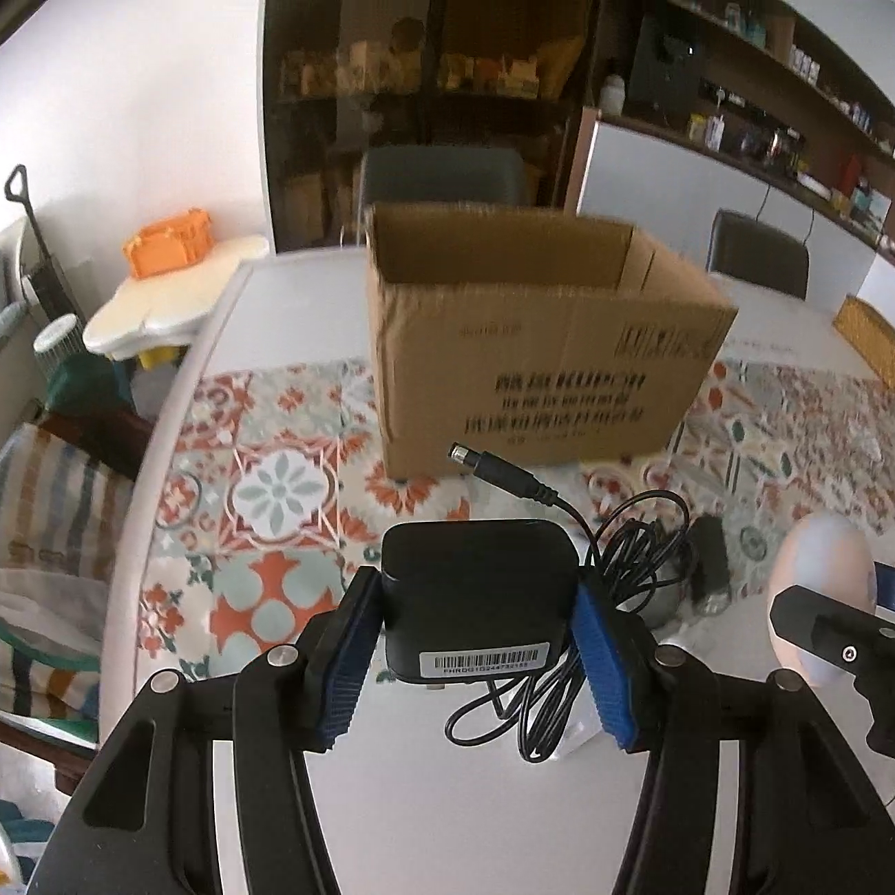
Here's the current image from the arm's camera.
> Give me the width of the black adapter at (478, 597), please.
2.0 inches
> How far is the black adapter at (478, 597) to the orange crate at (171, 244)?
58.7 inches
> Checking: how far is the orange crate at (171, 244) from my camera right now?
37.3 inches
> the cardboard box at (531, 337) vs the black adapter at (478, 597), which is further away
the cardboard box
